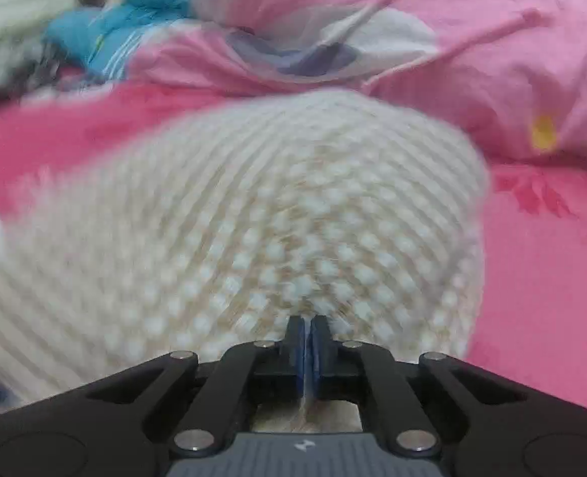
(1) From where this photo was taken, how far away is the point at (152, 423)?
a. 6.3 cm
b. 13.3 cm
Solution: a.
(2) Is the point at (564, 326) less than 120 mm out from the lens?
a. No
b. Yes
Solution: a.
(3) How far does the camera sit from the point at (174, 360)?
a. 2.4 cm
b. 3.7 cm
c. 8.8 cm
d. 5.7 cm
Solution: c.
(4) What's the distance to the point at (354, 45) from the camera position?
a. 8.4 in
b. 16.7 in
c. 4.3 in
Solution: b.
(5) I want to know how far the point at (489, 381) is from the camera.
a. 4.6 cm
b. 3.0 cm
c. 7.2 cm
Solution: c.
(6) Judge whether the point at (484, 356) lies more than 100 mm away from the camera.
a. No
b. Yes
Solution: b.
